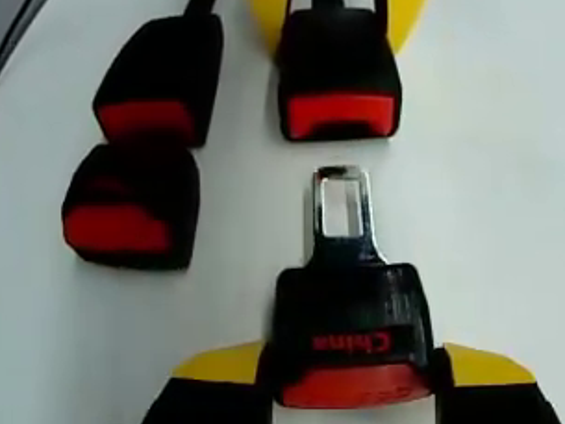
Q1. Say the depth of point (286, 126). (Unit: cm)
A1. About 16.6 centimeters.

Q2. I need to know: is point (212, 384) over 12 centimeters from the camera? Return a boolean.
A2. False

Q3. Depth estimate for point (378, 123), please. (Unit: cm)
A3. About 16.1 centimeters.

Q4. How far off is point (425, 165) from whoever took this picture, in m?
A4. About 0.168 meters.

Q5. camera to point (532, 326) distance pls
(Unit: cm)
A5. About 13.2 centimeters.

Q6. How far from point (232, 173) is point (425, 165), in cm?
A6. About 8.7 centimeters.

